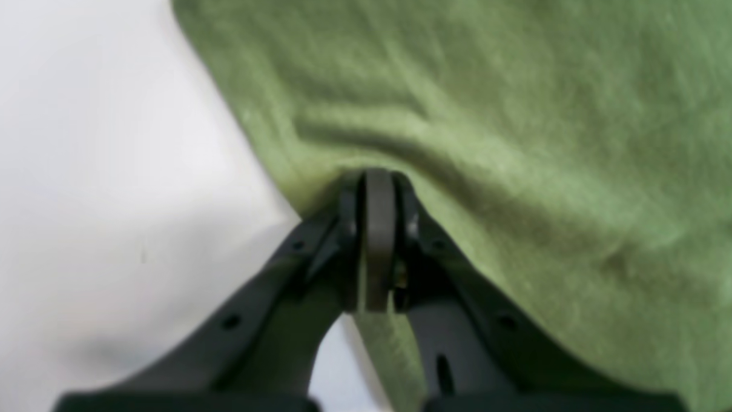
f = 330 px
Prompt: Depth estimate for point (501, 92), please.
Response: It's about 0.124 meters away.

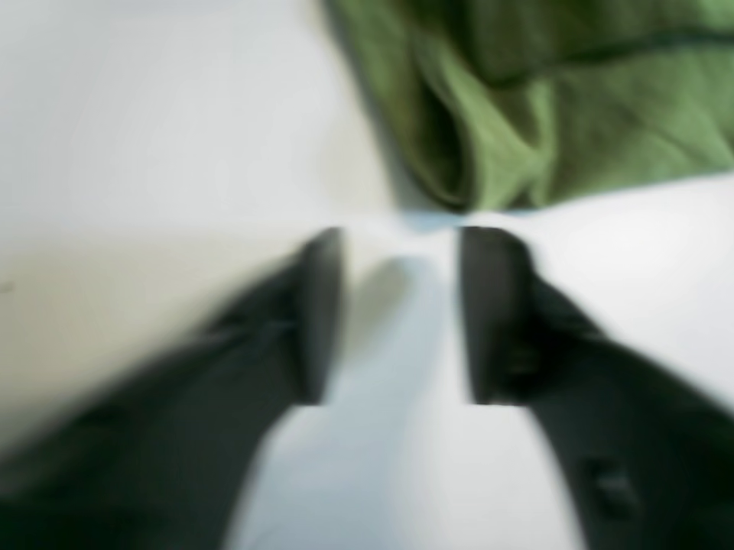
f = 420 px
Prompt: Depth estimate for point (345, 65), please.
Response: It's about 0.140 meters away.

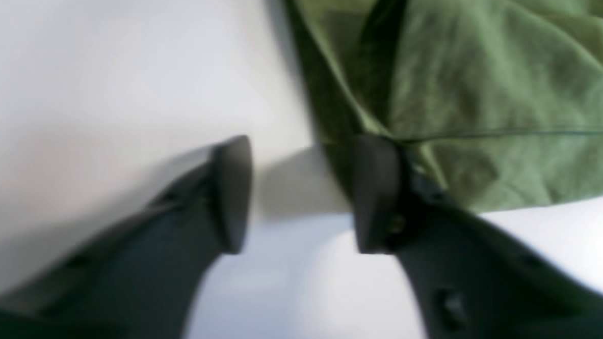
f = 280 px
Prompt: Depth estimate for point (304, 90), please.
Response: It's about 0.130 meters away.

